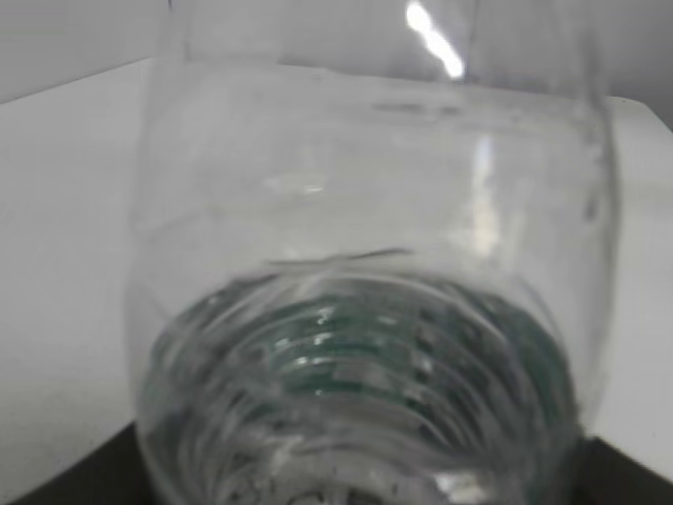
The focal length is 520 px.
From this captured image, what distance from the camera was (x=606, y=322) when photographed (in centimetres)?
25.5

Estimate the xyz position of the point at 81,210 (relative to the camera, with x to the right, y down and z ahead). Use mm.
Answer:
(-148, -14, 302)

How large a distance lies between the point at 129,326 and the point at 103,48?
1.493 ft

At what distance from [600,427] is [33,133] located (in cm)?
42.3

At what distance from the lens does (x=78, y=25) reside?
1.776 feet

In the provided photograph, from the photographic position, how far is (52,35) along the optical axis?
0.515 m

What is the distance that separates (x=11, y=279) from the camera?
0.792ft

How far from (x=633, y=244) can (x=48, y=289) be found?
12.46 inches

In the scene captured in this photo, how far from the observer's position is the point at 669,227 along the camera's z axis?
33.1 cm

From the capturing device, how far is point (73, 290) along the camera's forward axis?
9.30 inches

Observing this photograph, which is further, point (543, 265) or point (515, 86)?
point (515, 86)

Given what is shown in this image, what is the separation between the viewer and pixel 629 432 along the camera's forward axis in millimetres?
190

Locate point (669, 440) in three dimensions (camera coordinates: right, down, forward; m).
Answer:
(0.120, 0.074, 0.187)

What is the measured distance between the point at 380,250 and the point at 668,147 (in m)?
0.325

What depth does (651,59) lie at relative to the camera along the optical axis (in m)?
0.601

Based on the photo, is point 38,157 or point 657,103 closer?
point 38,157

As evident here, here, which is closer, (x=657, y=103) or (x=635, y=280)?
(x=635, y=280)
